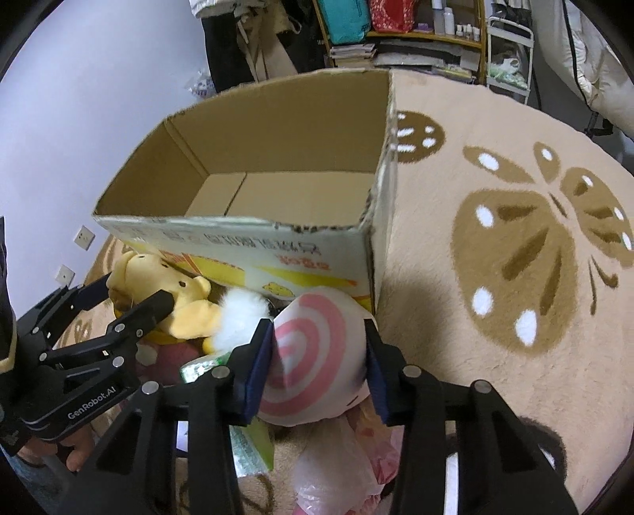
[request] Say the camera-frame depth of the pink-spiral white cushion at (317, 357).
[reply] 93mm
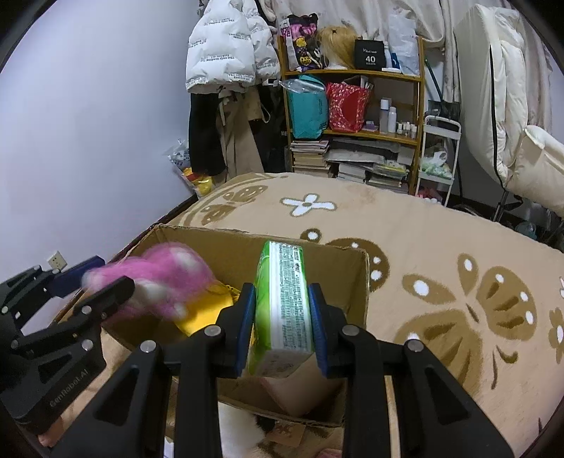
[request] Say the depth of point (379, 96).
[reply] 921mm
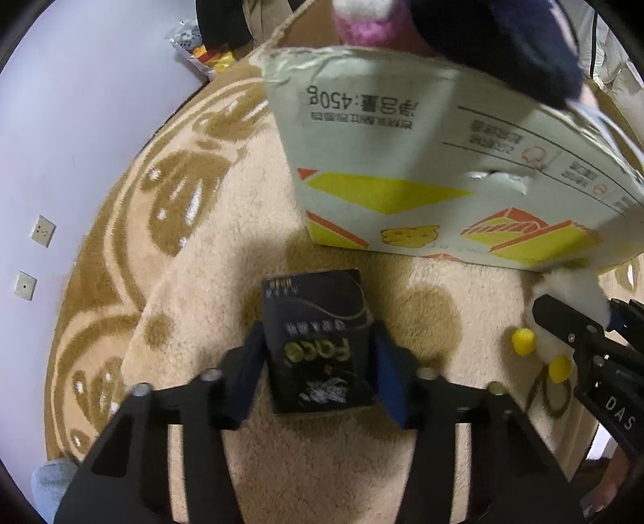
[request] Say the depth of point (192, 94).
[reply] 864mm
